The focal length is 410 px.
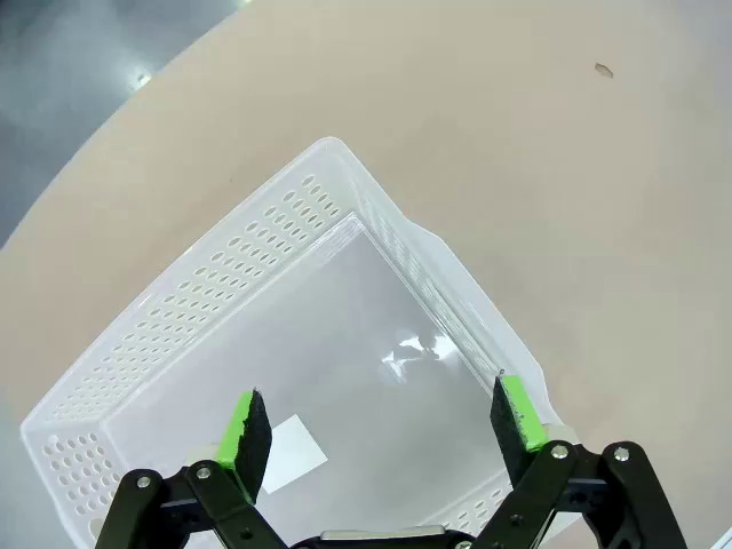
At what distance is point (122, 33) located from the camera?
141.4 centimetres

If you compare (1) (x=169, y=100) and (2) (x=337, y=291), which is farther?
(1) (x=169, y=100)

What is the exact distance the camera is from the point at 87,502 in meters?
0.210

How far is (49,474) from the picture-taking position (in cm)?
19.8

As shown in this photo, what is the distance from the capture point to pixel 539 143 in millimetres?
245

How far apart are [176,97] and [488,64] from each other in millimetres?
242

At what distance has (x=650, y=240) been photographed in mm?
228

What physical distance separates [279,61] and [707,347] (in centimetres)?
37.3

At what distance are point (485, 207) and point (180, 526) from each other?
22.8cm

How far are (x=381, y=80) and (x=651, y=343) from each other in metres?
0.253

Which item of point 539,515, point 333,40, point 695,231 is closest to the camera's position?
point 539,515

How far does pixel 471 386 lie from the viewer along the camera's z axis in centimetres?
23.5

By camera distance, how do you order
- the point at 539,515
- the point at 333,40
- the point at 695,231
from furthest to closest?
the point at 333,40 → the point at 695,231 → the point at 539,515

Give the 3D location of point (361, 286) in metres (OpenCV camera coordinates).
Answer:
(-0.002, 0.004, 0.251)

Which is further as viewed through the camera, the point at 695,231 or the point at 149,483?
the point at 695,231

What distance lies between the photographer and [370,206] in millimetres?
199

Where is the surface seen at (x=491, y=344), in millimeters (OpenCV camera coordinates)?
(54, 28, 172)

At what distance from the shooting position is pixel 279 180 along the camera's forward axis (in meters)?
0.186

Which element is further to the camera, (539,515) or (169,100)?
(169,100)

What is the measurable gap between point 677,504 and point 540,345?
0.173m

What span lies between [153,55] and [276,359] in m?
1.676

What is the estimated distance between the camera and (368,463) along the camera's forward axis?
0.238 m

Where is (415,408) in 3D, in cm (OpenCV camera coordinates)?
(3.0, 7.7, 23.8)
